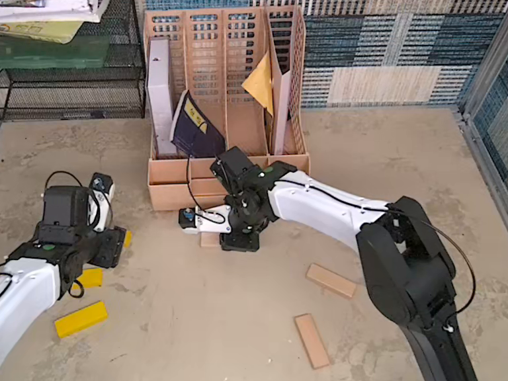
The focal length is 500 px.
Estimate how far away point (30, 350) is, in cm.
87.8
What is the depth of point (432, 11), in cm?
106.9
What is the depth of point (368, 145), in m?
1.186
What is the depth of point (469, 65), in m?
1.180
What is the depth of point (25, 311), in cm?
55.5
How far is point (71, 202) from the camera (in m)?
0.708
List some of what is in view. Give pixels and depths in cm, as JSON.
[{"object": "green folder on shelf", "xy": [88, 51], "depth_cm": 106.0}, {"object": "pink desk file organizer", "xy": [215, 77], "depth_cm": 119.0}, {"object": "white folder in organizer", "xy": [160, 77], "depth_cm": 100.2}, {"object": "black wire shelf rack", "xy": [87, 71], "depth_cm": 118.1}, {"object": "yellow paper sheet", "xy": [260, 82], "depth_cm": 92.3}, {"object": "dark navy booklet", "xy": [192, 131], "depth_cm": 107.1}]
